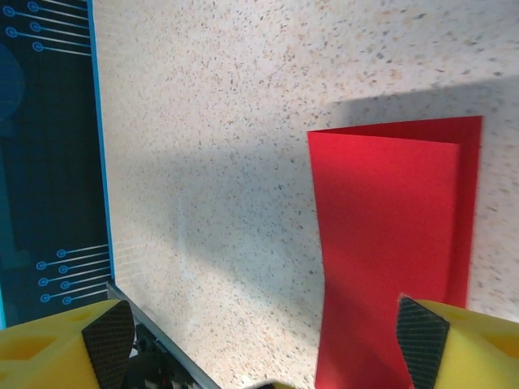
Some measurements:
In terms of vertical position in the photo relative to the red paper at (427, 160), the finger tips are further down.
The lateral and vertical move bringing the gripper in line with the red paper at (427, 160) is 0.084 m to the right and 0.018 m up.
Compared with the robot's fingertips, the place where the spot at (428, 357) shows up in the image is lower.
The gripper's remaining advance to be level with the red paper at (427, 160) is 0.087 m.
